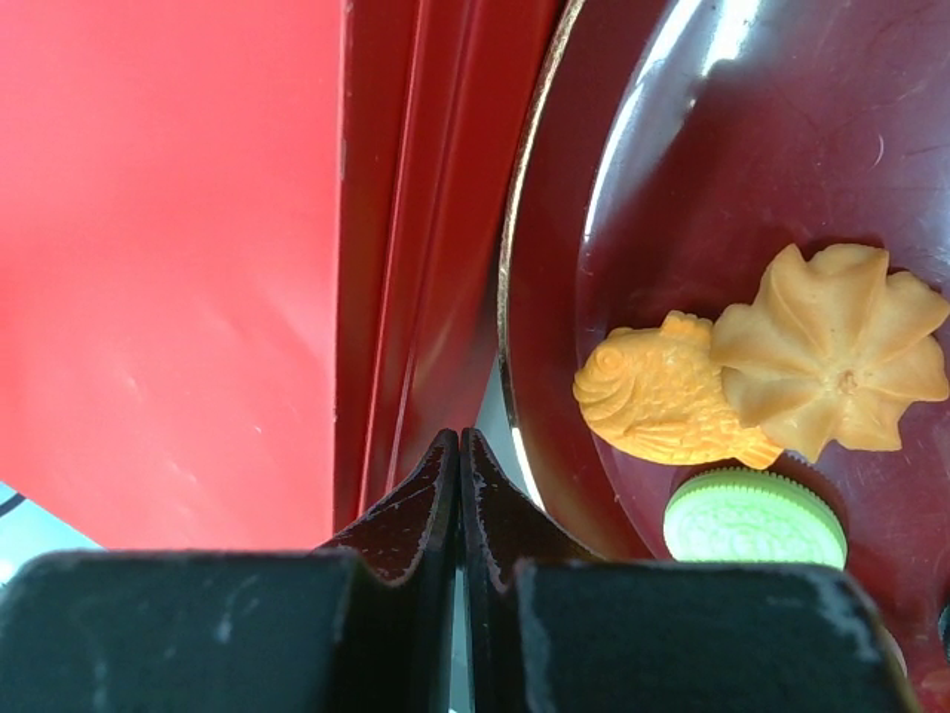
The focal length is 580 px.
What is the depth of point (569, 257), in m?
0.140
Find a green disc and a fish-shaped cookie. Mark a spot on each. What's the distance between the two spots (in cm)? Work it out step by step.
Green disc: at (753, 520), depth ≈ 14.9 cm
Fish-shaped cookie: at (661, 400), depth ≈ 13.2 cm
Gap across the image ≈ 4.4 cm
Depth gap = 14.9 − 13.2 = 1.7 cm
Straight-line distance = √(gap across the image² + depth gap²) = √(4.4² + 1.7²) = 4.7 cm
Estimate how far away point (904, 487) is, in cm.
13.3
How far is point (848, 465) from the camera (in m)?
0.137
